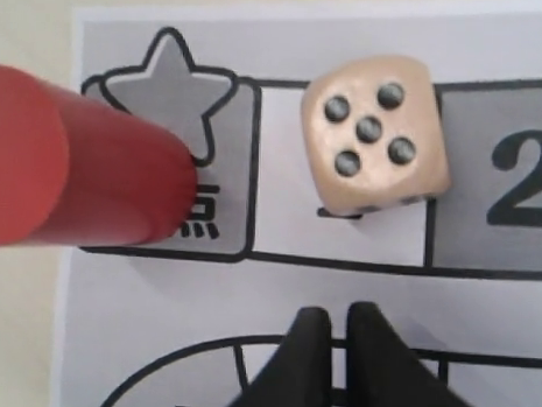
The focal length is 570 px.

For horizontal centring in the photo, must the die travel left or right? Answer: left
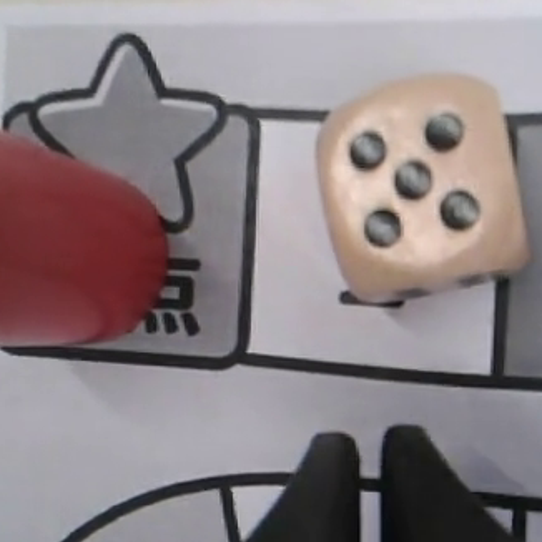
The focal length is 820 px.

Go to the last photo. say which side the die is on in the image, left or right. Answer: right
